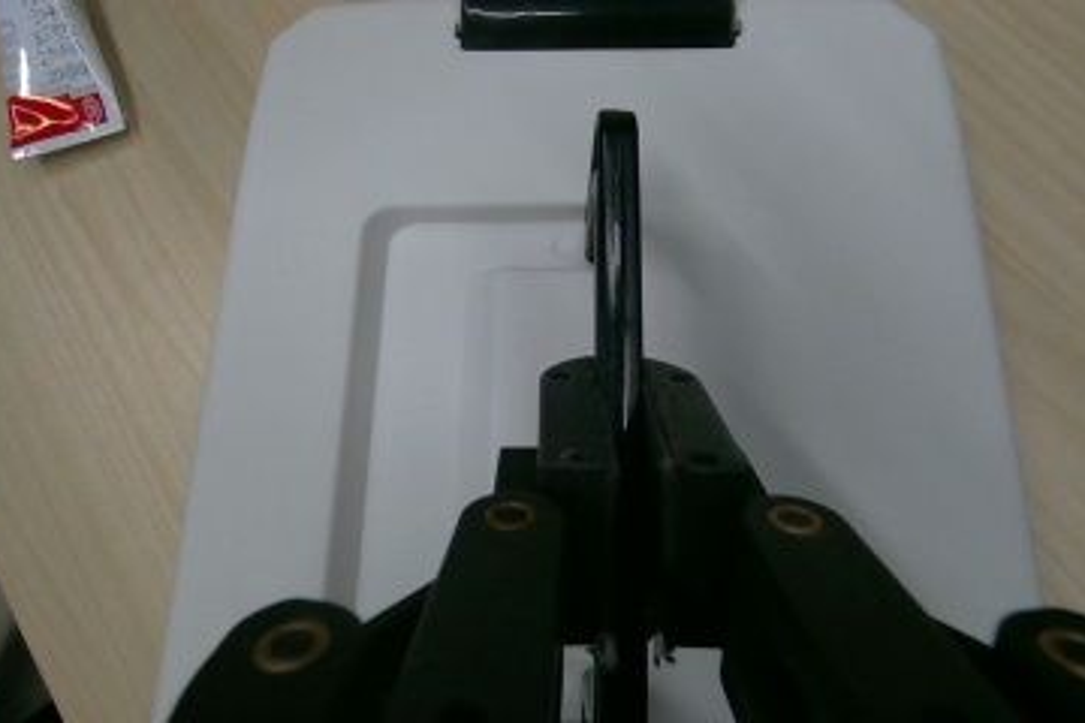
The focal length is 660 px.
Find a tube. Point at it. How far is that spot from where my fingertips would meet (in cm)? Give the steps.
Where the fingertips would meet: at (599, 399), depth ~ 11.2 cm
Tube: at (52, 76), depth ~ 20.0 cm
Ahead = object depth - fingertip depth = 20.0 - 11.2 = 8.8 cm
Right of the fingertips ~ -16.1 cm
Down from the fingertips ~ -9.4 cm
Straight-line distance = sqrt(ahead**2 + right**2 + down**2) = sqrt(8.8**2 + (-16.1)**2 + (-9.4)**2) = 20.6 cm
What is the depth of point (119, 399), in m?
0.185
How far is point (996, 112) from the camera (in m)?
0.184
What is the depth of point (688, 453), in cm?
7.7
